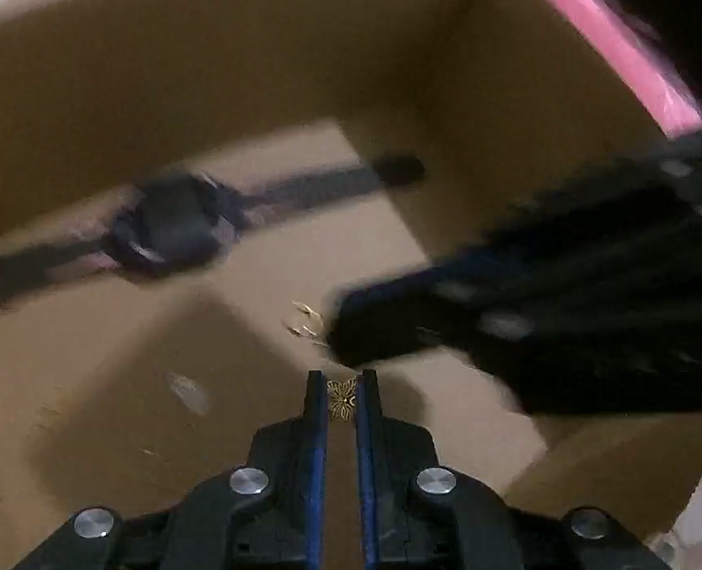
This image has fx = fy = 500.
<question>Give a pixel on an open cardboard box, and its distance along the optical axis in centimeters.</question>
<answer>x=97, y=90, 15.3 cm</answer>
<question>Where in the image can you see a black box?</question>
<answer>Not found.</answer>
